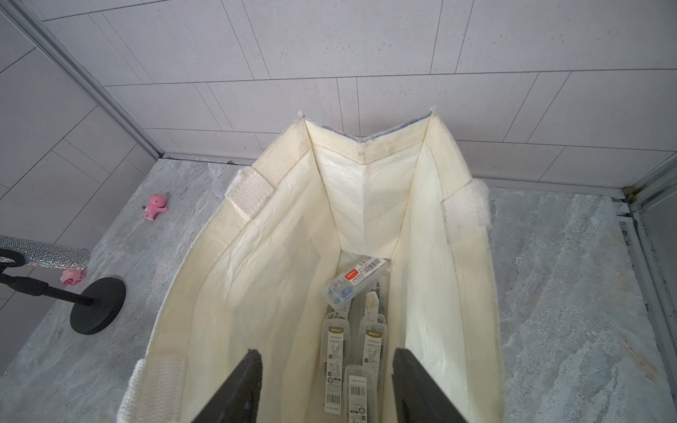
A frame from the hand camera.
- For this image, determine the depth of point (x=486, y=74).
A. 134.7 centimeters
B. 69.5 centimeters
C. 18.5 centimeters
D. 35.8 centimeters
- D. 35.8 centimeters
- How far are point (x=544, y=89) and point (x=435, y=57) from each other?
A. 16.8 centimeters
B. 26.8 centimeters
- A. 16.8 centimeters
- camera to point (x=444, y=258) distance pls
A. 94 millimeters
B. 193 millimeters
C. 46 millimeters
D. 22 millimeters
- B. 193 millimeters
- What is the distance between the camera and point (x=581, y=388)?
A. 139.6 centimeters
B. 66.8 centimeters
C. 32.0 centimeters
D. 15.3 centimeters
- C. 32.0 centimeters
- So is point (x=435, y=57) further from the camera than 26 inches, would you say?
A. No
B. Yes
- A. No
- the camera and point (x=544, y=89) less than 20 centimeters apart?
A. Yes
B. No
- B. No
